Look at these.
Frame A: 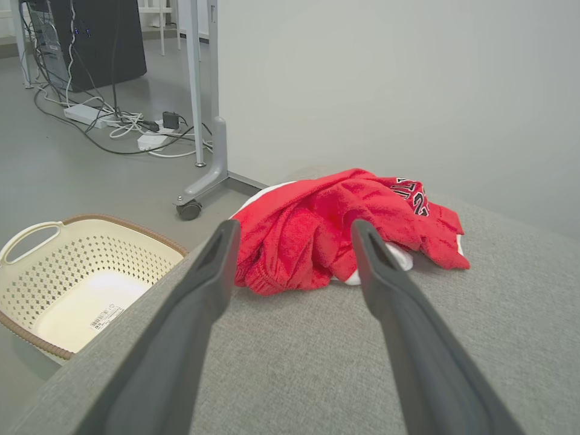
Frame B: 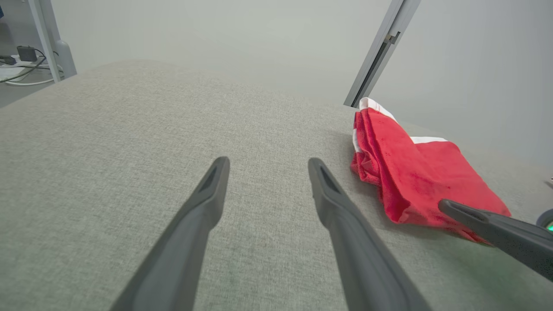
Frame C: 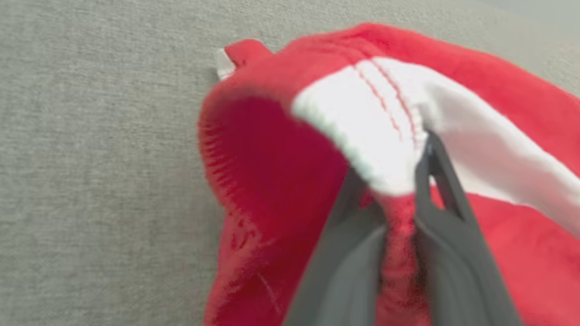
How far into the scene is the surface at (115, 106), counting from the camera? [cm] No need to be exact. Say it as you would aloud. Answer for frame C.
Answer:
Twenty centimetres.
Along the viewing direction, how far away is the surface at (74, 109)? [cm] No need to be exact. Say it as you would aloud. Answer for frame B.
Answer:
Twenty-four centimetres.
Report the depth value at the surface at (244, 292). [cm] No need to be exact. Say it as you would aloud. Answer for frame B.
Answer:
Fourteen centimetres.
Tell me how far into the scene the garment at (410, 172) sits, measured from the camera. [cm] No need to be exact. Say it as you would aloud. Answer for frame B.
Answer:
Twenty centimetres.
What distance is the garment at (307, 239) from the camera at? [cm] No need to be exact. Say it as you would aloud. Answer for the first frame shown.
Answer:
Twenty-two centimetres.
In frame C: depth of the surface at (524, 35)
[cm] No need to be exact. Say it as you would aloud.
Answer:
Forty centimetres.
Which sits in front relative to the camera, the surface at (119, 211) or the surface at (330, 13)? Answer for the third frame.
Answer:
The surface at (119, 211).
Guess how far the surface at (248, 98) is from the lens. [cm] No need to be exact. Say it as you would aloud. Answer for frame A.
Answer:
Eighty-two centimetres.
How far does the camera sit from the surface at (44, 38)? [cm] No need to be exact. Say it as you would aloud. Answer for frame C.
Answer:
Twenty-one centimetres.
